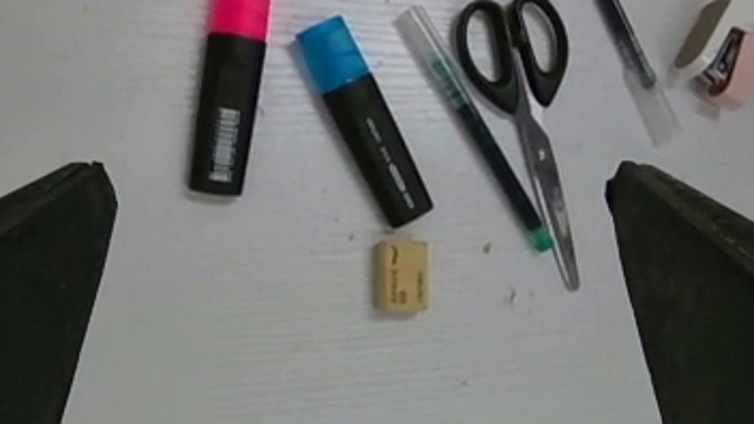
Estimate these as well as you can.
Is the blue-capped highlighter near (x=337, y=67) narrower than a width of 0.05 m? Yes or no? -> Yes
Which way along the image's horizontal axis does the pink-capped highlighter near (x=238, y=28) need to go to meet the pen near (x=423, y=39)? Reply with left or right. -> Right
